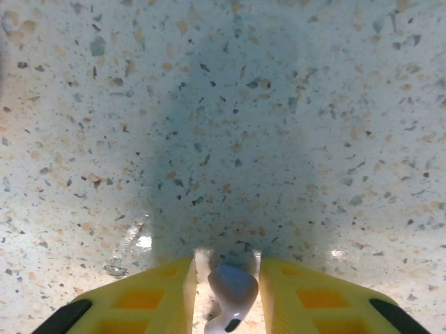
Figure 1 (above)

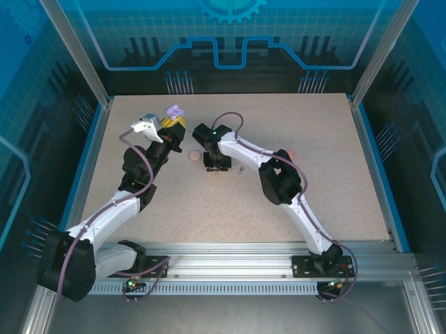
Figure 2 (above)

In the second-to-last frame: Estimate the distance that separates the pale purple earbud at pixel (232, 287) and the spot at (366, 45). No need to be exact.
8 centimeters
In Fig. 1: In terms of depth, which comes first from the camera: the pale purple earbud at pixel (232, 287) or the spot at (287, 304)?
The spot at (287, 304)
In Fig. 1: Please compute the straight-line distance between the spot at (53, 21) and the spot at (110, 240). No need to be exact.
7 centimeters
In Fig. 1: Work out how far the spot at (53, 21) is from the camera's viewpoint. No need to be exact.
7 centimeters
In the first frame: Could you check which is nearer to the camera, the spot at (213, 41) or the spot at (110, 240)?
The spot at (213, 41)
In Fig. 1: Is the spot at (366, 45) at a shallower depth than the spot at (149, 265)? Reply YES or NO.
YES
